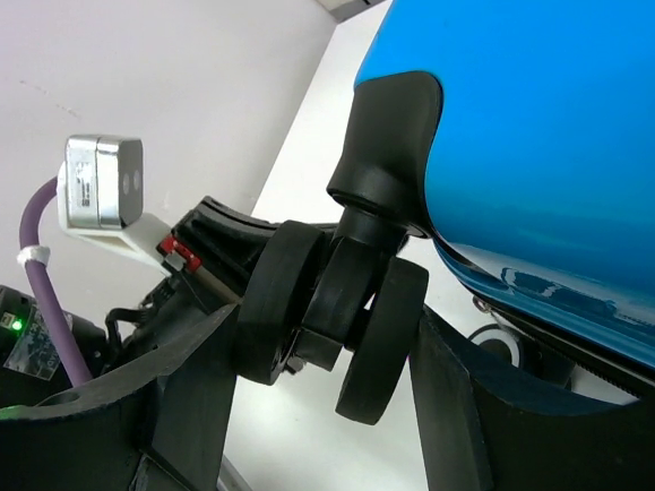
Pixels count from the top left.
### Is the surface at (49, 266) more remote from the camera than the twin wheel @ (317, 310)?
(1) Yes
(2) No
1

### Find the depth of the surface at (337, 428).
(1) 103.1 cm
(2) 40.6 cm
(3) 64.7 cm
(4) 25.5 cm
2

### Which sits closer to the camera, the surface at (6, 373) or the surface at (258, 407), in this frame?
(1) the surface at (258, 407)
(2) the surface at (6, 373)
2

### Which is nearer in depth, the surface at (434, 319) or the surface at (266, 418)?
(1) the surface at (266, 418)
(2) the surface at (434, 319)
2

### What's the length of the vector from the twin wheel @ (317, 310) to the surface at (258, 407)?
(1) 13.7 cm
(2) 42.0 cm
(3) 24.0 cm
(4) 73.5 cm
2

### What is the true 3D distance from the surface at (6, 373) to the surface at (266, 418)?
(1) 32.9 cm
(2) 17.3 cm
1

